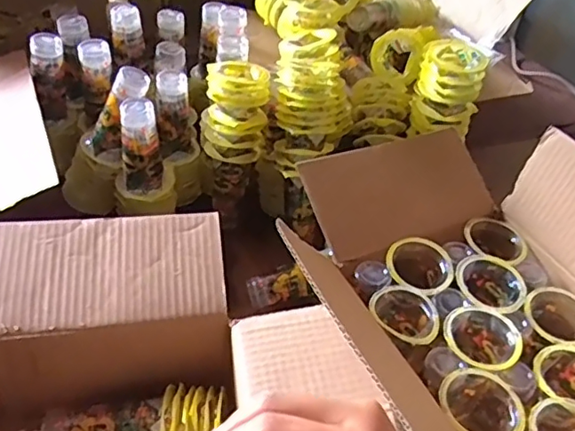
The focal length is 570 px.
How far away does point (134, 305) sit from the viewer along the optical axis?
0.533 metres

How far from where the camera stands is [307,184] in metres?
0.626

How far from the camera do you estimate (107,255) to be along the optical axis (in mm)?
557

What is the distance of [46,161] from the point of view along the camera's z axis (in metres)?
0.641

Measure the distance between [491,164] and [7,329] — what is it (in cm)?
87.0

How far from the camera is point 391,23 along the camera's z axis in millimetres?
929

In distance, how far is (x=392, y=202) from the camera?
0.657m

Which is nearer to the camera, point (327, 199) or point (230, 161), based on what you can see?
point (327, 199)

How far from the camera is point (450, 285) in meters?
0.601

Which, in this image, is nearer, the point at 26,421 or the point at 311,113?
the point at 26,421

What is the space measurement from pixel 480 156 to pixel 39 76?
768mm

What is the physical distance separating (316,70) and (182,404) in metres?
0.411

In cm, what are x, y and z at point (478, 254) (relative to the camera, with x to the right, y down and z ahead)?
(21.5, 4.4, 63.8)

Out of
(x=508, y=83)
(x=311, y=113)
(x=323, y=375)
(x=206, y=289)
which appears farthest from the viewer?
(x=508, y=83)

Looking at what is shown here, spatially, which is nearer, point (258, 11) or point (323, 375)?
point (323, 375)

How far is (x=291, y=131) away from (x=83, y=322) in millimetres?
336

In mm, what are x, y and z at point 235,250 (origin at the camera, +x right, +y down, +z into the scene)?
(-73, 48, 788)

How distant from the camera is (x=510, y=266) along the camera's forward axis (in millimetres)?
624

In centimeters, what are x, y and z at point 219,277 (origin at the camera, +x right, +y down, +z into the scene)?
(-6.7, 6.1, 55.6)

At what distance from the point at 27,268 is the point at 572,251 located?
0.561 m

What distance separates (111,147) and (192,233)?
0.775ft

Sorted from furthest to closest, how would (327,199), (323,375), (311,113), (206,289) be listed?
(311,113) > (327,199) > (206,289) > (323,375)

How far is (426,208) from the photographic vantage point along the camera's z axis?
668 millimetres
